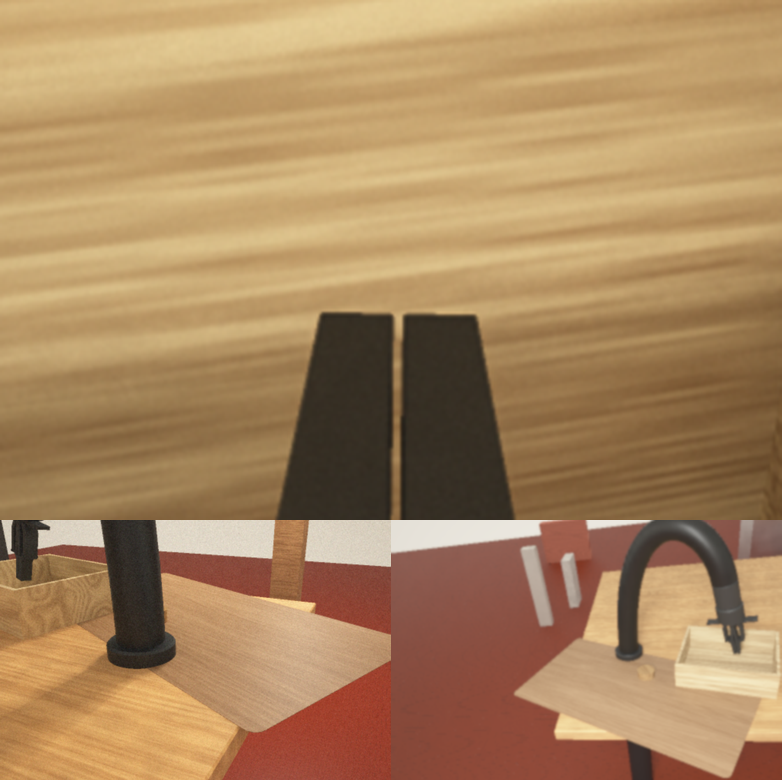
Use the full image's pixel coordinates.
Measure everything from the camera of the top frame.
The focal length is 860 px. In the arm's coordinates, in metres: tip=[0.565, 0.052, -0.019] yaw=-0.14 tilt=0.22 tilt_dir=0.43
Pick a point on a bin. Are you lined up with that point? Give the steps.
Bin: at (396, 109)
Going straight down, the gripper lands at: (346, 193)
Offset right in the image ≈ 0.009 m
Offset up in the image ≈ 0.015 m
Image right, in the arm's axes = (cos(yaw), sin(yaw)) = (cos(-0.14), sin(-0.14)) = (0.990, -0.140)
Image up, in the arm's axes = (-sin(yaw), cos(yaw)) = (0.140, 0.990)
Move = offset right · image right + offset up · image up = 0.009 · (0.990, -0.140) + 0.015 · (0.140, 0.990) = (0.011, 0.014) m
Goal = tip + move = (0.565, 0.052) + (0.011, 0.014) = (0.576, 0.066) m
Length of the move = √(0.011² + 0.014²) = 0.018 m
Lined up (within 0.02 m)? 0.018 < 0.02, so yes
